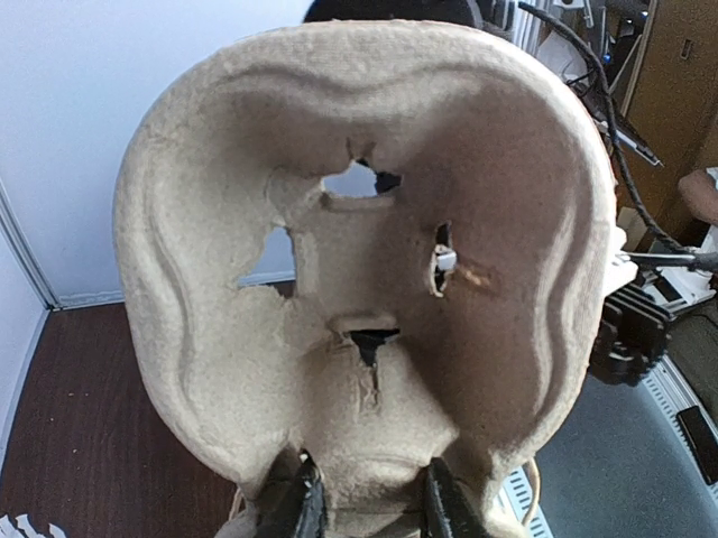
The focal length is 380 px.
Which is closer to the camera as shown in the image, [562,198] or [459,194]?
[562,198]

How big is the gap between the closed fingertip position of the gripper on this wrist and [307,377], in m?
0.033

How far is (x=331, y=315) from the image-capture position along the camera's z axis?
0.108m

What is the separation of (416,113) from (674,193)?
3131 millimetres

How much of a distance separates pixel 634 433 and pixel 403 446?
65.1 centimetres

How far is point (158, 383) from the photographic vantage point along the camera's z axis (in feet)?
0.227

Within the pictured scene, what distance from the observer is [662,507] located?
0.398 m

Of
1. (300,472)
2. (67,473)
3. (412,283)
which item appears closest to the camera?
(300,472)

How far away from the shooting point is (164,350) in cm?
6.8

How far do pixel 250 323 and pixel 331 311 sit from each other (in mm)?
25

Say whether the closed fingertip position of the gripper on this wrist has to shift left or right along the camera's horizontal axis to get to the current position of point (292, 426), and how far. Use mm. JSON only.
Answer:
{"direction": "left", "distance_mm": 21}

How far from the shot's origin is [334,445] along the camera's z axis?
0.284ft

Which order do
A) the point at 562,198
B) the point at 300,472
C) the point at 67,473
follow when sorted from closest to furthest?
1. the point at 562,198
2. the point at 300,472
3. the point at 67,473

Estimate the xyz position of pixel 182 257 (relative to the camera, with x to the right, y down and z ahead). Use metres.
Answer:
(-0.036, -0.004, 0.067)

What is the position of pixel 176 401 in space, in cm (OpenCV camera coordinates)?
(-4.1, 2.6, 7.2)

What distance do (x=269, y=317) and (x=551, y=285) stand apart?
0.229 ft

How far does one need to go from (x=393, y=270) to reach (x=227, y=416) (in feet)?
0.190

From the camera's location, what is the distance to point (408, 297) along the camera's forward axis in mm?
105

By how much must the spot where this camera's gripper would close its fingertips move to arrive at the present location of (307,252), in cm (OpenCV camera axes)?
(-1.8, -6.0, 0.8)

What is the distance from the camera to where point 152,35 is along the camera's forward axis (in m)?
0.423

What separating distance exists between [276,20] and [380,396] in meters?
0.587

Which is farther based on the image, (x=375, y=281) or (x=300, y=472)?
(x=375, y=281)

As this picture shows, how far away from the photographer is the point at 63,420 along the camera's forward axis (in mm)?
456

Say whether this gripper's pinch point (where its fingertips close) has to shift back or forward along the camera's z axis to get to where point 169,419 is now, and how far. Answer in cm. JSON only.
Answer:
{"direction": "back", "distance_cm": 2.1}

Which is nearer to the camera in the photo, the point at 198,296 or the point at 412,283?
the point at 198,296

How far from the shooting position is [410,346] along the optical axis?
104 millimetres

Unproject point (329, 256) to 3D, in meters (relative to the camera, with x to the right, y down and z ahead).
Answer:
(-0.011, -0.007, 0.102)
